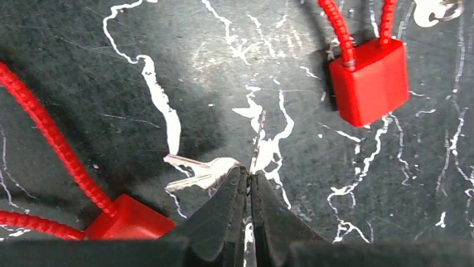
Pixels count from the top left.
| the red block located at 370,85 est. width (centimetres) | 3.5 |
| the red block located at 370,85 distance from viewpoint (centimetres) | 16.1 |
